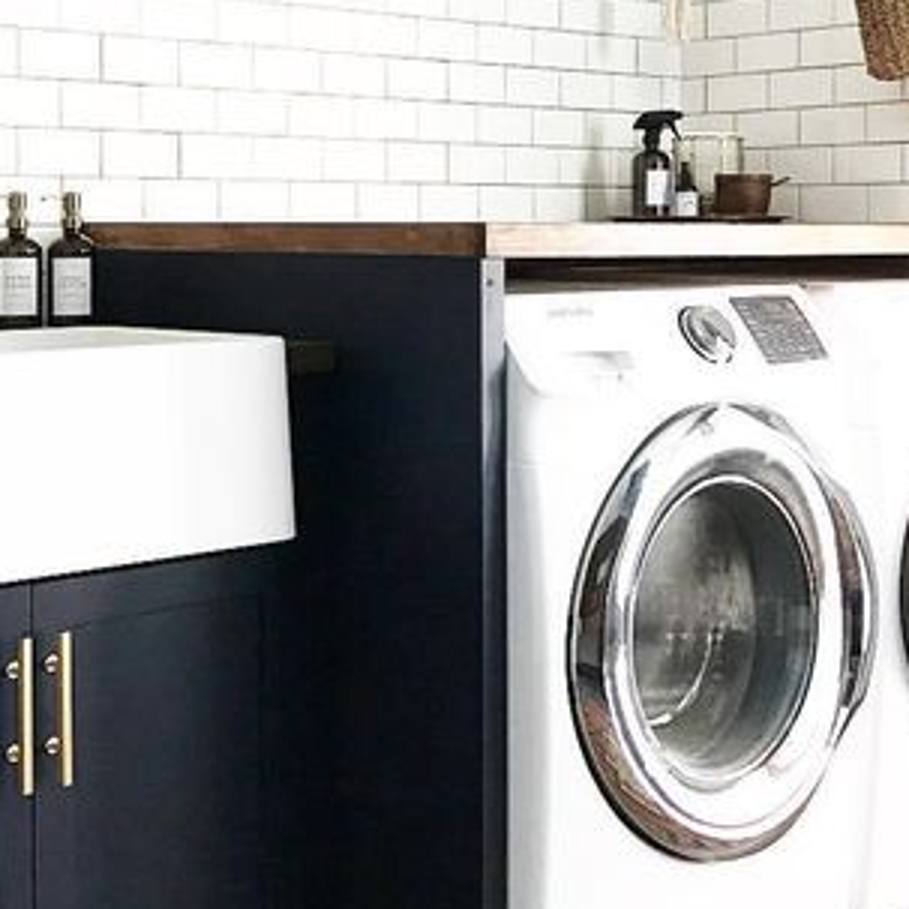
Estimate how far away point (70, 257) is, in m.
3.19
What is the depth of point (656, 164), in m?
4.05
